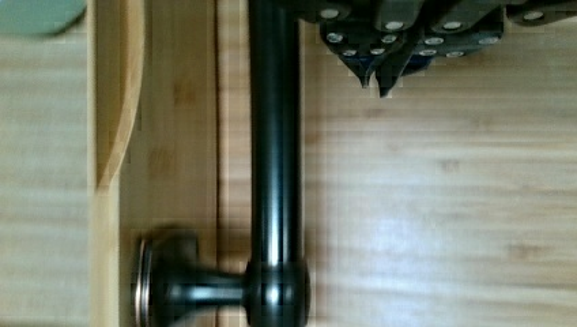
Q1. Identify the one closer to the camera: the black handle at [274, 130] or the spot at pixel [459, 232].
A1. The black handle at [274, 130].

Q2. Identify the one closer to the camera: the spot at pixel [202, 164] or the spot at pixel [6, 72].
A2. The spot at pixel [202, 164].

Q3. Looking at this photo, what's the depth of the spot at pixel [407, 284]?
A3. 22.8 cm.

Q4. The spot at pixel [508, 250] to the spot at pixel [422, 106], how far?
A4. 8.6 cm.

Q5. Determine the distance from the black handle at [274, 130] to the spot at pixel [202, 164].
A5. 6.8 cm.

Q6. Range to the spot at pixel [422, 106]?
A6. 22.8 cm.

